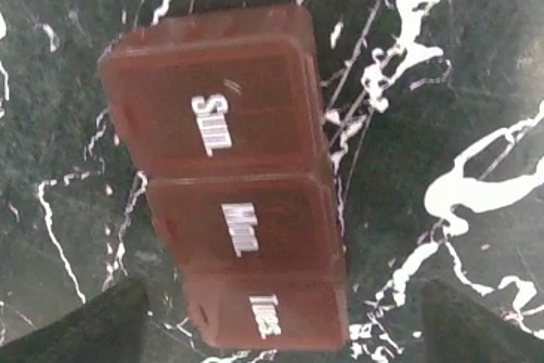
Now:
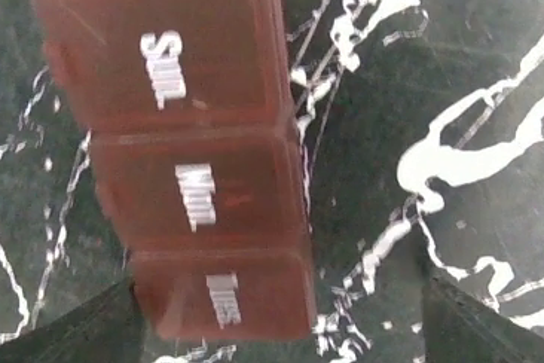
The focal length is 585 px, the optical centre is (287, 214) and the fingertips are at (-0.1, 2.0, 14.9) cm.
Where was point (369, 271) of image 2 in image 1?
[399, 286]
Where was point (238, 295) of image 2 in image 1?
[278, 311]
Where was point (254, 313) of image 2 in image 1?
[292, 327]
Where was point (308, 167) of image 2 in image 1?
[342, 195]
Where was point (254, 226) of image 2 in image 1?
[292, 254]
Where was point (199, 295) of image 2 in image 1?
[243, 310]
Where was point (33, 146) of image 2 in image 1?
[96, 175]
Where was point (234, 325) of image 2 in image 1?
[274, 335]
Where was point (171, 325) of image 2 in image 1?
[219, 334]
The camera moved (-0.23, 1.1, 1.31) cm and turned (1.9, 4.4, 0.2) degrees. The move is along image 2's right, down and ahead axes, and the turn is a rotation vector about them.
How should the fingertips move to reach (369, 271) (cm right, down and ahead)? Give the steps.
In image 1: (399, 286)
Lens distortion: small
With the camera's turn undone = (399, 286) rotated by (-1.9, -4.4, -0.2) degrees = (354, 305)
Disparity in y = 305 - 271 = 34 px
Pixels from centre = 305 - 214 = 91 px
Depth = (focal length * move down - pixels from centre * move ahead) / disparity = (585 * 1.1 - 91 * 1.31) / 34 = (643.5 - 119.21) / 34 = 524.29 / 34 = 15.4 cm
Right of the camera = (x - centre x) * depth / focal length = (369 - 287) * 15.4 / 585 = 2.2 cm
Down from the camera = (y - centre y) * depth / focal length = (271 - 214) * 15.4 / 585 = 1.5 cm
Offset = (right, down, depth) - fingertips = (2.2, 1.5, 15.4) - (-0.1, 2.0, 14.9) = (2.3, -0.5, 0.5) cm
If I closed now, would that point be between the fingertips? maybe
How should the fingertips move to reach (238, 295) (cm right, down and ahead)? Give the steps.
In image 1: (278, 311)
Lens distortion: small
With the camera's turn undone = (278, 311) rotated by (-1.9, -4.4, -0.2) degrees = (233, 332)
Disparity in y = 332 - 295 = 37 px
Pixels from centre = 332 - 214 = 118 px
Depth = (focal length * move down - pixels from centre * move ahead) / disparity = (585 * 1.1 - 118 * 1.31) / 37 = (643.5 - 154.58) / 37 = 488.92 / 37 = 13.2 cm
Right of the camera = (x - centre x) * depth / focal length = (238 - 287) * 13.2 / 585 = -1.1 cm
Down from the camera = (y - centre y) * depth / focal length = (295 - 214) * 13.2 / 585 = 1.8 cm
Offset = (right, down, depth) - fingertips = (-1.1, 1.8, 13.2) - (-0.1, 2.0, 14.9) = (-1.0, -0.2, -1.7) cm
If I closed now, would that point be between the fingertips? maybe
